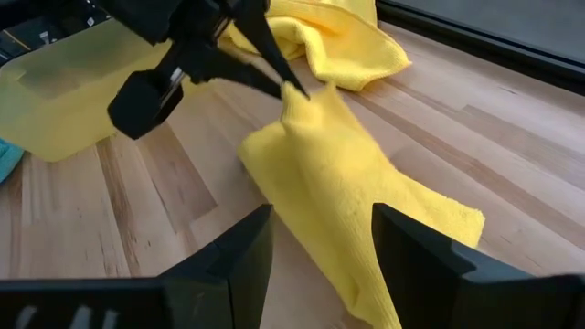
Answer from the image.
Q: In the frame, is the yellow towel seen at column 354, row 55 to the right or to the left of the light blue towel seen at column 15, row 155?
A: right
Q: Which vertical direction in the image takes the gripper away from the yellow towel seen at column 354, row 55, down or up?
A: down
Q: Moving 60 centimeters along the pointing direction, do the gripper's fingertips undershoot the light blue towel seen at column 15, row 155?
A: no
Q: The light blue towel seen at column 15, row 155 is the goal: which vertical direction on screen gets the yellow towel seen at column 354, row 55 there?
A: down
